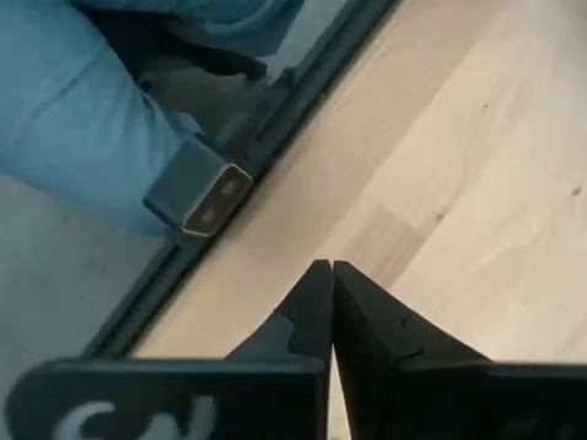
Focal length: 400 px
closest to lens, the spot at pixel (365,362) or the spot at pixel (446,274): The spot at pixel (365,362).
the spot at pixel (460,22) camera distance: 237 millimetres.
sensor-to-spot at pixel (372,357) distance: 68 millimetres.
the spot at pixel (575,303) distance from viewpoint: 221 millimetres.
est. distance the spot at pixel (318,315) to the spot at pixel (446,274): 178 millimetres.
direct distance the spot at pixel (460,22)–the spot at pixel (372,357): 238 millimetres.
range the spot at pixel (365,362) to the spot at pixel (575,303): 208 millimetres.
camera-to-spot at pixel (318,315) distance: 73 millimetres.
